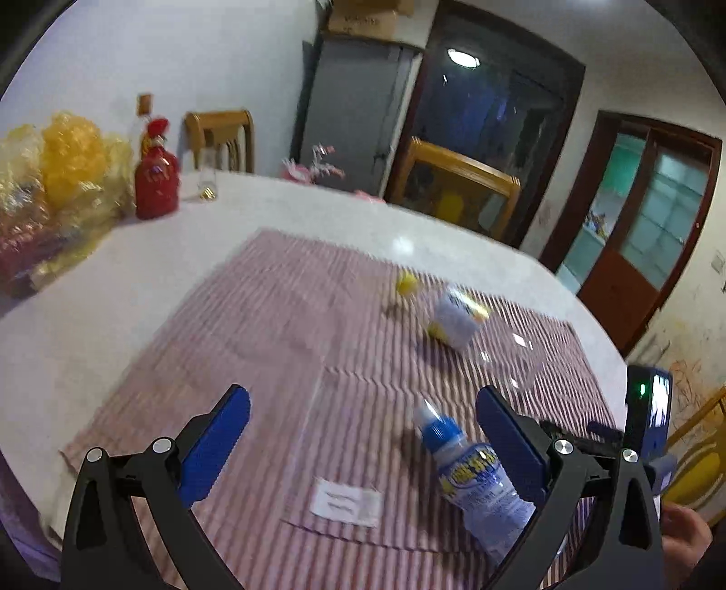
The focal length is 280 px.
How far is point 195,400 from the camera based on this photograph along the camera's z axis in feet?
0.64

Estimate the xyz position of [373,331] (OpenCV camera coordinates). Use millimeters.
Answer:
(12, 27, 318)

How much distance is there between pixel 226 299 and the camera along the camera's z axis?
11.74 inches

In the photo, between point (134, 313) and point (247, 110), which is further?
point (247, 110)

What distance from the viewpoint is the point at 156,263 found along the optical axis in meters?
0.32

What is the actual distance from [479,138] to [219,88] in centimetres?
233.5

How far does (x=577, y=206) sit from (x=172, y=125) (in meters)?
3.23

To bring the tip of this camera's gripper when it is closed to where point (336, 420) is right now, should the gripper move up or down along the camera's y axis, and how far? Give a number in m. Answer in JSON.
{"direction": "down", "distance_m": 0.059}

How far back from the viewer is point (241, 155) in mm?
1018

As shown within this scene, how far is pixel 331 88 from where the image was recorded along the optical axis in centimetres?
136.2

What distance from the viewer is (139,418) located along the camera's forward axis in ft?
0.53

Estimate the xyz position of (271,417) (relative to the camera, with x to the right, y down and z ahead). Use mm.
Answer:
(-74, 89, 206)

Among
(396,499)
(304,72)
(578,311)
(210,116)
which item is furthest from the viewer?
(304,72)

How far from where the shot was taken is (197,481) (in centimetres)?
6.2

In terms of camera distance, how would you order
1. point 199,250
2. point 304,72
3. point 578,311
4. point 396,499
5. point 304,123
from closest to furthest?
point 396,499 < point 199,250 < point 578,311 < point 304,72 < point 304,123

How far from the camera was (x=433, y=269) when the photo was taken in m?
0.48

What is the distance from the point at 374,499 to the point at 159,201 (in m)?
0.56

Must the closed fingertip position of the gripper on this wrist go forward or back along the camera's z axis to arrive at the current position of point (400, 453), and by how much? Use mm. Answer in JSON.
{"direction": "forward", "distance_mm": 77}

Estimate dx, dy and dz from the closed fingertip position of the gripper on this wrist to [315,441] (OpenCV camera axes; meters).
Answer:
(-0.037, 0.070, 0.069)

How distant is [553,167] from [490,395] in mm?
2937

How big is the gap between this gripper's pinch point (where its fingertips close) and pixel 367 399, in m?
0.12

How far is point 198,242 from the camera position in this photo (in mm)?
378

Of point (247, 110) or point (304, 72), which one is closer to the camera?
point (247, 110)

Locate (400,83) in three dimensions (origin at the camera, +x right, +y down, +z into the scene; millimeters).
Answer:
(236, -1381, 1300)

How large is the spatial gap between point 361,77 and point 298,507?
6.343ft

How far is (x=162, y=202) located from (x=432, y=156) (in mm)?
788

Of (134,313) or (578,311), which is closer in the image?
(134,313)
